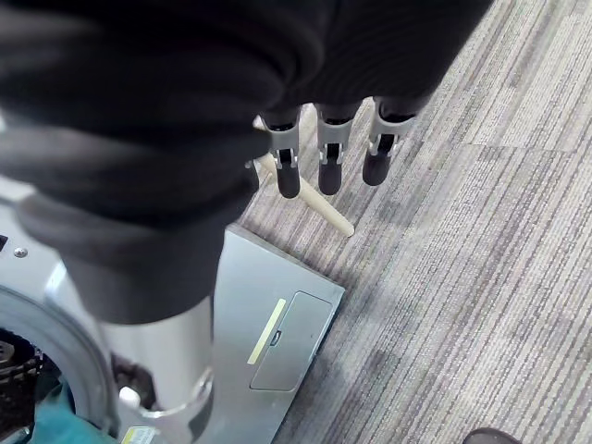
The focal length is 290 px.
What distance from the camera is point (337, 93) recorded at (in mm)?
84

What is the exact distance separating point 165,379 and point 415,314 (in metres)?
0.433

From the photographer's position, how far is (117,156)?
0.152 ft

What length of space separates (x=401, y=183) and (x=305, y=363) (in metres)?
0.356

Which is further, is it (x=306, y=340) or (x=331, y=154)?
(x=306, y=340)

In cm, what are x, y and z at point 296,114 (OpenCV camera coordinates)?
(0.7, -5.6, 13.4)

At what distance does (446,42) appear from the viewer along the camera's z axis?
0.070 metres

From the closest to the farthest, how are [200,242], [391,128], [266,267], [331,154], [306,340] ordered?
[200,242]
[391,128]
[331,154]
[266,267]
[306,340]

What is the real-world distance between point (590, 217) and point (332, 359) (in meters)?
0.397

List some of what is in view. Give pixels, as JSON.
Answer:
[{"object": "pale wooden leg", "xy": [319, 208]}]

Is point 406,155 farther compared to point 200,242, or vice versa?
point 406,155

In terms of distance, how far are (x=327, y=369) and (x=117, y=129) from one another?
1.647ft

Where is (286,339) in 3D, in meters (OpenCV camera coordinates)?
(0.006, 0.147, 0.413)

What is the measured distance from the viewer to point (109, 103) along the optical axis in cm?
4.3

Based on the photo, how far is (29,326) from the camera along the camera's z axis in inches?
9.37

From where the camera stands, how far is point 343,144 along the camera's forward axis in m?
0.164

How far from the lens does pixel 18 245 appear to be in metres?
0.223

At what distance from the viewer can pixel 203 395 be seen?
0.272 feet
